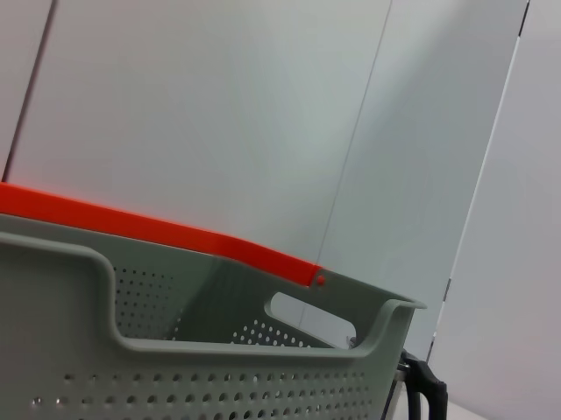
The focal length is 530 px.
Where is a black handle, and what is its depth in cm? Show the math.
Position in the image: (422, 381)
Edges: (407, 387), (443, 382)
Span in the image = √((443 - 407)² + (387 - 382)²) = 36 px
Physical span ≈ 3.8 cm
Depth = focal length × physical span / span in the image = 530 × 3.8 / 36 = 55.9 cm
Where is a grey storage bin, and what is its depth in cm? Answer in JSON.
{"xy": [159, 323], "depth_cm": 52.9}
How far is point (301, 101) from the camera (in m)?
0.620
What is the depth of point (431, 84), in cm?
79.4
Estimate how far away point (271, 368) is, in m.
0.291
